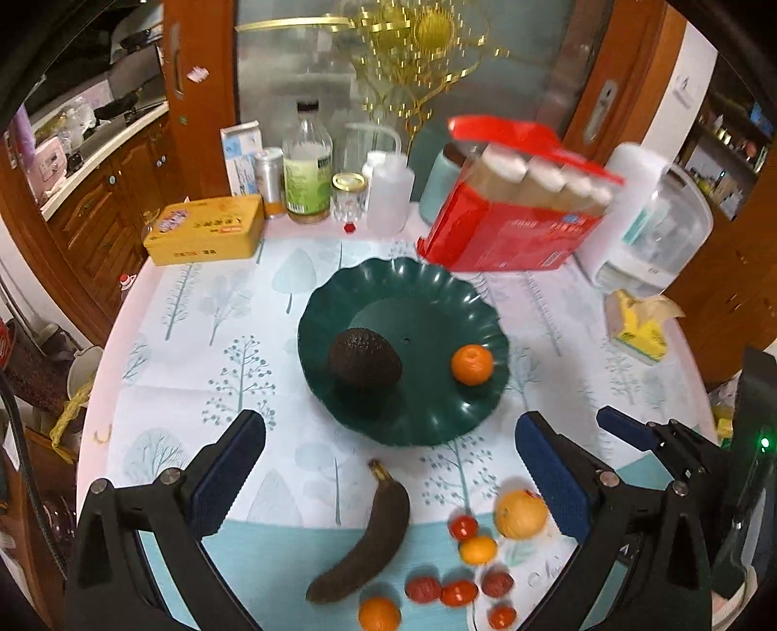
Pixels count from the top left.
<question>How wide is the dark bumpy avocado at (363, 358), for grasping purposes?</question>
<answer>Around 6.7 centimetres.</answer>
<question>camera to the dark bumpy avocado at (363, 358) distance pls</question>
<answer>Around 26.5 centimetres.</answer>
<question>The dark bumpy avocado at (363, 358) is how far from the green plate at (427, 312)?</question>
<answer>Around 13.2 centimetres.</answer>
